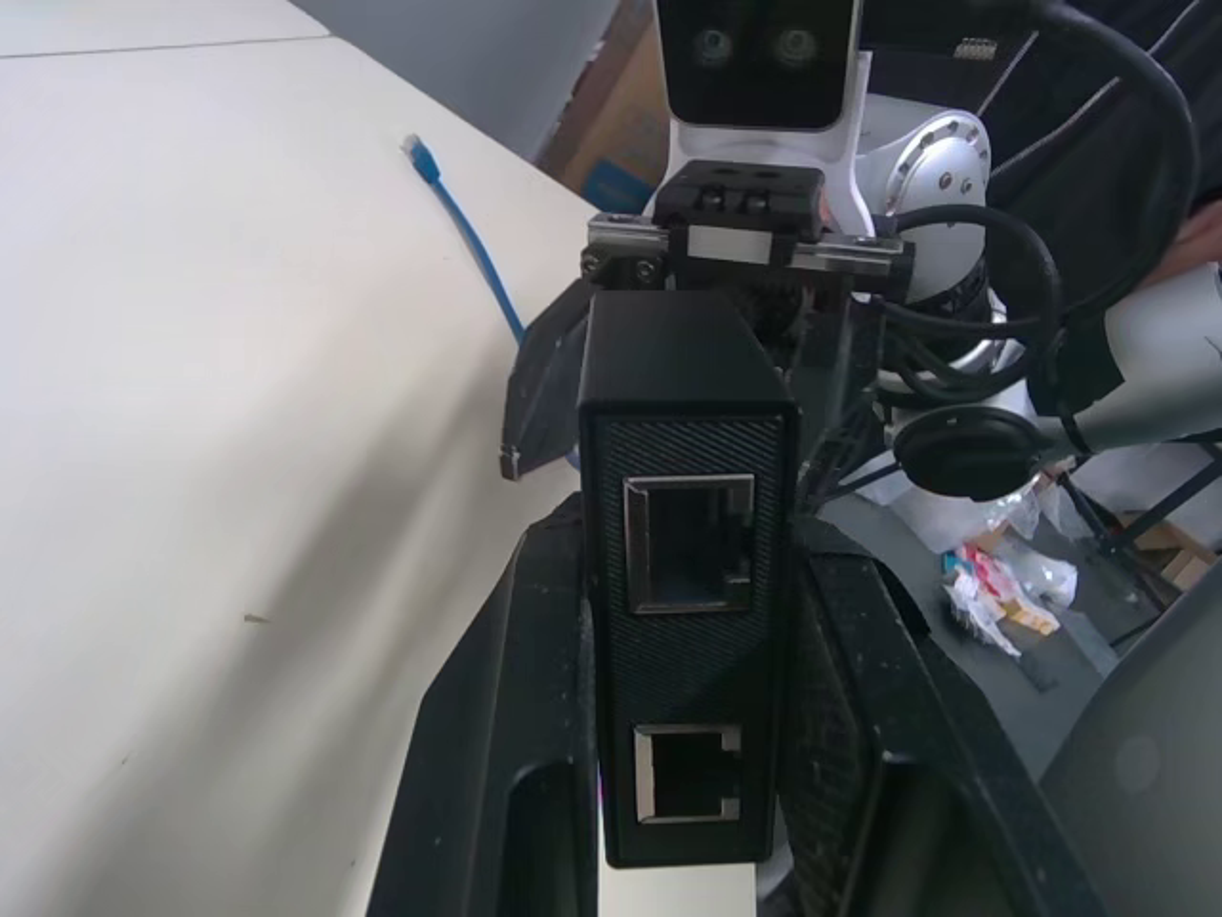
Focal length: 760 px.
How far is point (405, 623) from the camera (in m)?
0.235
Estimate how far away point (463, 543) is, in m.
0.275
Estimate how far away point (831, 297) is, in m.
0.156
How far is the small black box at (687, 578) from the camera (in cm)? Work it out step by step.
Physical span ≈ 2.0 cm
Edges: (589, 578), (785, 578)
Span in pixels = 785 - 589 = 196 px
Depth = focal length · physical span / span in pixels = 760 · 2.0 / 196 = 7.8 cm
